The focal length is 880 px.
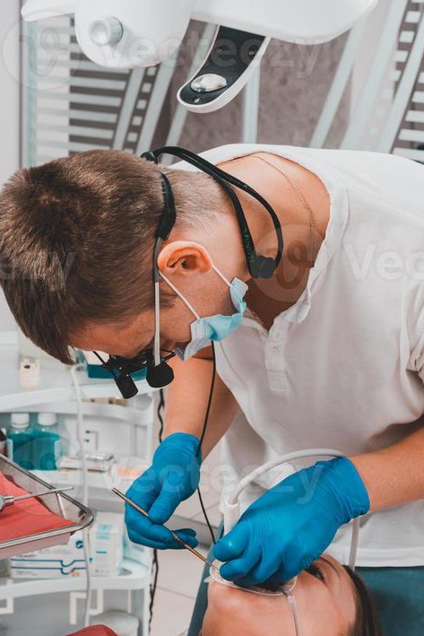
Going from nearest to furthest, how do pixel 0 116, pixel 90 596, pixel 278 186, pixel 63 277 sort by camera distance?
1. pixel 63 277
2. pixel 278 186
3. pixel 90 596
4. pixel 0 116

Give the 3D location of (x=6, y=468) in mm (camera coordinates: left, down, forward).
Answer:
(318, 233, 1370)

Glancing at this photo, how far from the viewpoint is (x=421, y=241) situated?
3.67 feet

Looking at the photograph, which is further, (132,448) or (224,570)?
(132,448)

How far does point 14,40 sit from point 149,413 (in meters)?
1.27

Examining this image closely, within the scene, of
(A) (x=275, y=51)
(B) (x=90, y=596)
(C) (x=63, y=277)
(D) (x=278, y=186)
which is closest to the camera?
(C) (x=63, y=277)

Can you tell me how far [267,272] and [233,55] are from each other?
278mm

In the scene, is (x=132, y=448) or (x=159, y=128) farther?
(x=159, y=128)

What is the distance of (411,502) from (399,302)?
335 millimetres

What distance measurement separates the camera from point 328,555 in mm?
1329

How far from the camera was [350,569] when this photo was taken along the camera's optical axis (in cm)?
130

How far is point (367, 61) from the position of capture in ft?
7.82

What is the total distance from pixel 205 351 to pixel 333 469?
36 centimetres

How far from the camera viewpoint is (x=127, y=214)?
959 millimetres

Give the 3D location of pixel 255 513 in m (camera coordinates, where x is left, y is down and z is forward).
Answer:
(-0.06, 0.27, 1.22)

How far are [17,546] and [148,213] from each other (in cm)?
48

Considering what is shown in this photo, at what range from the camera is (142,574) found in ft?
6.49

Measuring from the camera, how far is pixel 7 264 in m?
0.96

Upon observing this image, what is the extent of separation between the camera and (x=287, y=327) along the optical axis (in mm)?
1194

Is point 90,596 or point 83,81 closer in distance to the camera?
point 90,596

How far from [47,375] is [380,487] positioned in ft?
3.36

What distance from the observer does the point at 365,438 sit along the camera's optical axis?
4.27ft

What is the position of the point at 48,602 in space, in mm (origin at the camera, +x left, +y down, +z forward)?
(399, 693, 2175)
